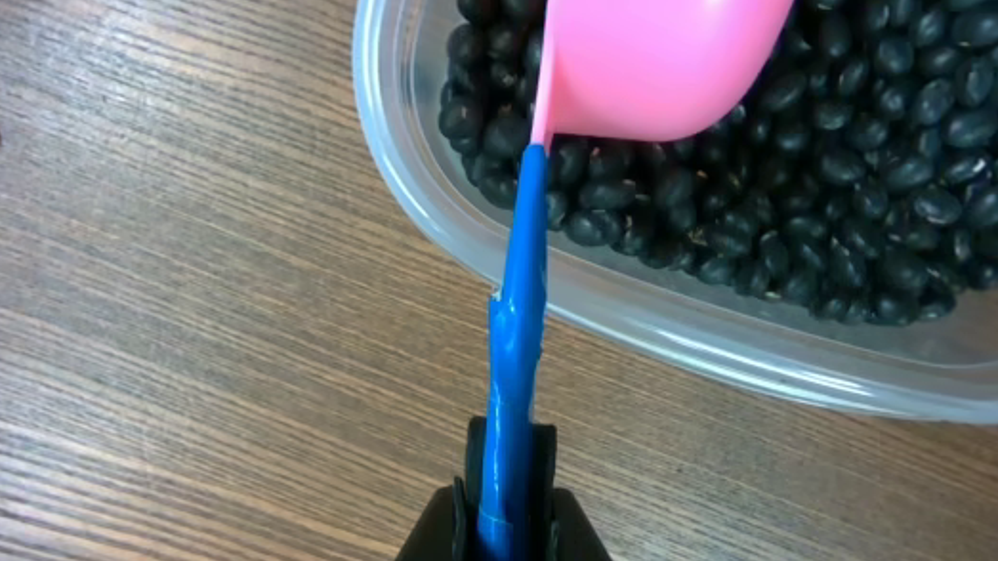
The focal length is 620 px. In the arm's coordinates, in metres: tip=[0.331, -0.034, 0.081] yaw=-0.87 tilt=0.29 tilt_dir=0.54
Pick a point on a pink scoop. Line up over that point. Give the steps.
Pink scoop: pixel (663, 16)
Where the gripper would land: (505, 520)
Offset right in the picture: about 0.029 m
Offset up in the picture: about 0.080 m
Picture right, in the arm's axes = (cos(yaw), sin(yaw)) = (cos(-0.87), sin(-0.87)) = (0.645, -0.764)
Picture up, in the arm's axes = (-sin(yaw), cos(yaw)) = (0.764, 0.645)
Move = offset right * picture right + offset up * picture up = 0.029 * (0.645, -0.764) + 0.080 * (0.764, 0.645) = (0.080, 0.029) m
Goal = tip + move = (0.331, -0.034) + (0.080, 0.029) = (0.411, -0.005) m
Length of the move = sqrt(0.080^2 + 0.029^2) = 0.085 m
Lined up before moving (within 0.02 m)? 0.085 >= 0.02, so no
